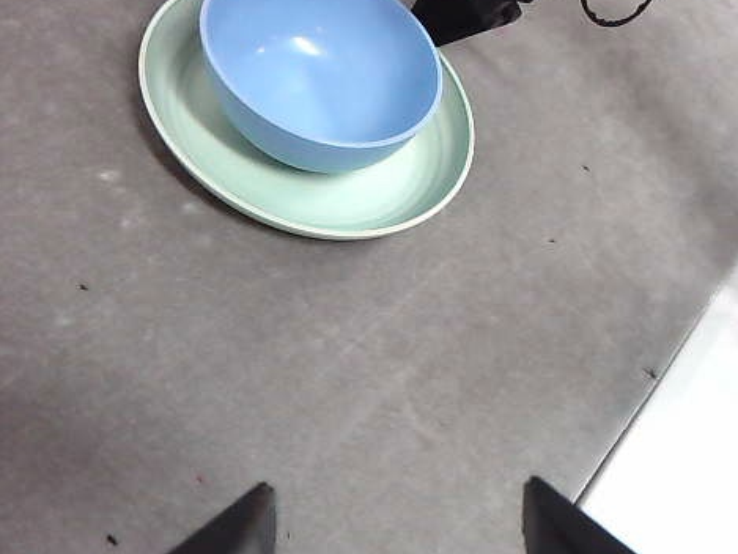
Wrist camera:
sideways + vertical offset from gripper axis to the bowl @ column 320, row 54
Reply in plain English.
Answer:
Along its own axes, the gripper should go toward the bowl @ column 320, row 54 by 2.1 inches to the left and 3.0 inches up.
How far sideways must you move the gripper to be aligned with the plate @ column 361, row 205? Reply in plain English.
Answer:
Compared with the fingertips, the plate @ column 361, row 205 sits off to the side by 1.0 inches to the left.
Approach-axis distance from fingertips to the bowl @ column 320, row 54, please. Reply in plain English.
Answer:
The remaining forward travel before the fingers are even with the bowl @ column 320, row 54 is 15.1 inches.
Along the line the hand is pointing, how far ahead of the fingertips does the plate @ column 361, row 205 lie? Reply in plain English.
Answer:
In the pointing direction, the distance still to close between the jaws and the plate @ column 361, row 205 is 12.6 inches.
